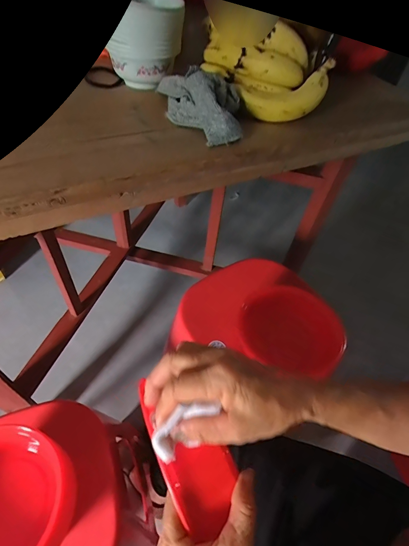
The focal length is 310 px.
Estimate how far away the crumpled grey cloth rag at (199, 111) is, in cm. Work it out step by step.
Edges: (160, 82), (242, 135)
Physical size ≈ 13.3 cm
Size in the image = √((242 - 160)² + (135 - 82)²) = 98 px
Distance from the camera = focal length · physical size / size in the image = 310 · 13.3 / 98 = 42.1 cm
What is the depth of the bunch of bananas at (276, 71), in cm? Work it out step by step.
Edges: (200, 65), (335, 65)
Physical size ≈ 19.5 cm
Size in the image = 335 - 200 = 135 px
Distance from the camera = focal length · physical size / size in the image = 310 · 19.5 / 135 = 44.8 cm
